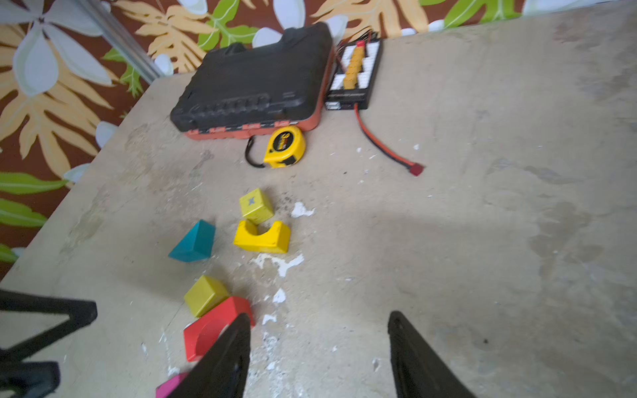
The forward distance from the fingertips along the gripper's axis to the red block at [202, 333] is 8 cm.
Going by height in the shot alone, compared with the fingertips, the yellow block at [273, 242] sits higher.
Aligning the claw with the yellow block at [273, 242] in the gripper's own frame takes 5 cm left and 6 cm down.
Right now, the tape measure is 25 cm from the gripper tips.
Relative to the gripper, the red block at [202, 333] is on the left.
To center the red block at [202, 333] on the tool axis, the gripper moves 11 cm left and 13 cm down.
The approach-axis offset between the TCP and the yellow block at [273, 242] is 14 cm.
